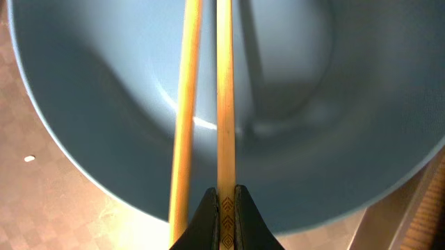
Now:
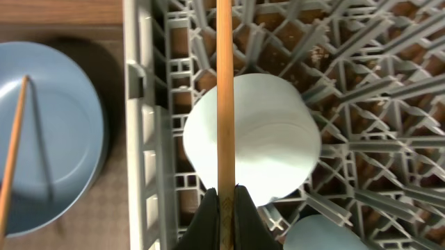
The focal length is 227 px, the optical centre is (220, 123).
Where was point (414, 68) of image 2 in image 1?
out of view
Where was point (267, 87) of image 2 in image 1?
out of view
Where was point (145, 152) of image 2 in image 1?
out of view
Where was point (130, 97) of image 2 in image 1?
out of view
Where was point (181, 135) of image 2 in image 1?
out of view
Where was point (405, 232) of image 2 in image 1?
out of view
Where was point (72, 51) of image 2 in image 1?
out of view
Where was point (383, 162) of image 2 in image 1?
out of view
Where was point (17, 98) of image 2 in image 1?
out of view
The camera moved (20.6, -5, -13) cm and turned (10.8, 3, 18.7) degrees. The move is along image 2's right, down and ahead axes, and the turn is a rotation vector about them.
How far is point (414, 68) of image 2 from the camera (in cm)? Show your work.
Same point in image 1: out of view, so can't triangulate
Depth ≈ 25.3 cm
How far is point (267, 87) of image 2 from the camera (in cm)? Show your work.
Same point in image 1: out of view, so can't triangulate
Depth ≈ 16.6 cm
